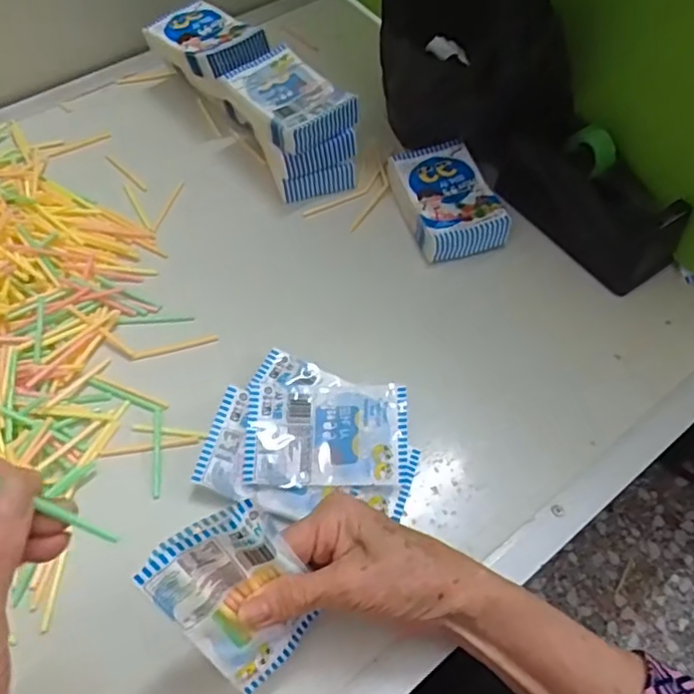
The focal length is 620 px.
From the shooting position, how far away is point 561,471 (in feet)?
1.377

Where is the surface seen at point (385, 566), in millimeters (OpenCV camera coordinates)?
(19, 108, 306)

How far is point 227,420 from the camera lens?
406 millimetres

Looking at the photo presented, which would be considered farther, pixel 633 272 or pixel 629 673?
pixel 633 272

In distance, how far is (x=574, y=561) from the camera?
1.008 metres

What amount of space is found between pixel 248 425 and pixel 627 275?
12.43 inches

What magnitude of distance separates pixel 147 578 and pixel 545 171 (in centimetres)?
41.6

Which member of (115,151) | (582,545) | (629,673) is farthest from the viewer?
(582,545)

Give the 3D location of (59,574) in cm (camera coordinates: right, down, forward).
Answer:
(-17.3, 13.7, 37.3)

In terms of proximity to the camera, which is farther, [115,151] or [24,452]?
[115,151]

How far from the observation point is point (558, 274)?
50.5 centimetres

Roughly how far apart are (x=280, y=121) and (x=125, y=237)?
159mm

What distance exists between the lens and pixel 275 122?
1.644 feet

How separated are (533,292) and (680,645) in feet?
2.479

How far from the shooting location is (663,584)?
1.005 meters

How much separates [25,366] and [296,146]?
0.264 meters

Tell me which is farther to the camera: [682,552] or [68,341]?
[682,552]

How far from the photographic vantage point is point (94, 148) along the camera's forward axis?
23.03 inches

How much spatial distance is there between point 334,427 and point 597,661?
195mm

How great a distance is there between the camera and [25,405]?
42.0 centimetres

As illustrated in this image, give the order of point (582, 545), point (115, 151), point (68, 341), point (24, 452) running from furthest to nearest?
point (582, 545) > point (115, 151) > point (68, 341) > point (24, 452)

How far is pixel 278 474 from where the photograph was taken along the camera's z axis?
0.392m

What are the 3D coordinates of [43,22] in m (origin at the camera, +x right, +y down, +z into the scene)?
(-0.351, -0.376, 0.716)
